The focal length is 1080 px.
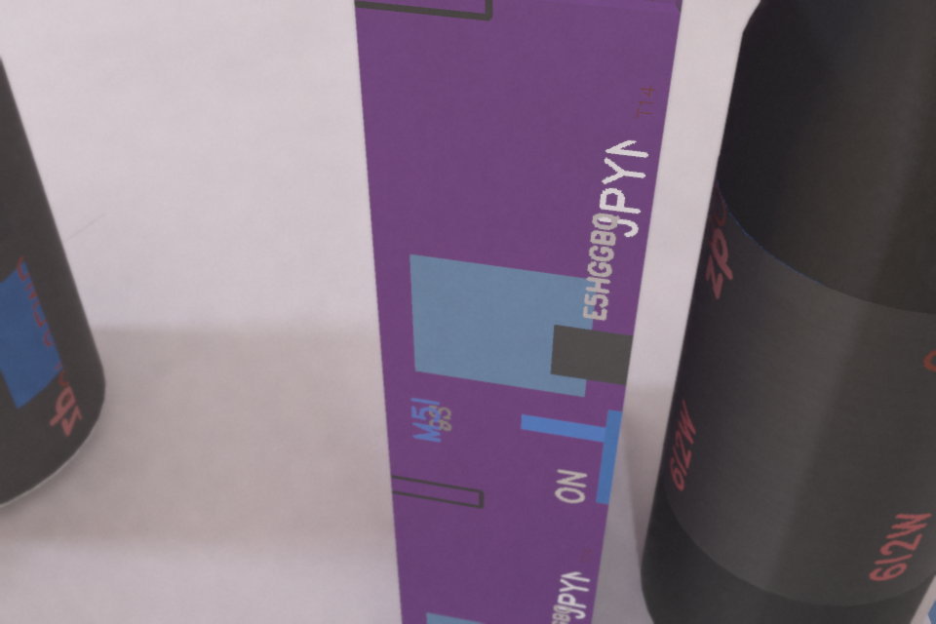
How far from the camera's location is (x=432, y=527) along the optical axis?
0.20 meters

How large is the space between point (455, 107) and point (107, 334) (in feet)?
0.69

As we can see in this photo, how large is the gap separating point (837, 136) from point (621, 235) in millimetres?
31

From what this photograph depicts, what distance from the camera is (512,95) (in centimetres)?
13.4

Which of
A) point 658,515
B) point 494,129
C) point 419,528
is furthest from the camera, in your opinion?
point 658,515

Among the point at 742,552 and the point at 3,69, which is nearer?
the point at 742,552

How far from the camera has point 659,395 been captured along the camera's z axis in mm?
298

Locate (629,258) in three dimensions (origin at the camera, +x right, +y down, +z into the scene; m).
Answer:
(0.022, -0.007, 0.147)

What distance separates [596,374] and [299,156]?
241 millimetres

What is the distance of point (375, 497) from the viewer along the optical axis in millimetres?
272

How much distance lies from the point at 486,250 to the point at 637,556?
0.435ft

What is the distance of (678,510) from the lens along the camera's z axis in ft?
0.71

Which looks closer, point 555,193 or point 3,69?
point 555,193

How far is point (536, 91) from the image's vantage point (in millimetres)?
133

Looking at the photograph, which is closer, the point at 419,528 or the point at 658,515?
the point at 419,528

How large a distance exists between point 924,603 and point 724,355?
0.360 ft

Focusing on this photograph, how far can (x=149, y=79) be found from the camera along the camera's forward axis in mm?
420

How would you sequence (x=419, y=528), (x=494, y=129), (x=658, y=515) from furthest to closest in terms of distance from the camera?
(x=658, y=515)
(x=419, y=528)
(x=494, y=129)

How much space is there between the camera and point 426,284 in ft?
0.52

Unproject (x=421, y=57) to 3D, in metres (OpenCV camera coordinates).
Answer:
(-0.006, -0.031, 0.133)

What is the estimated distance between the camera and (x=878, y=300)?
0.506 feet

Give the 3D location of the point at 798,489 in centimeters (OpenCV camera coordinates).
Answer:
(5.7, 3.1, 18.5)
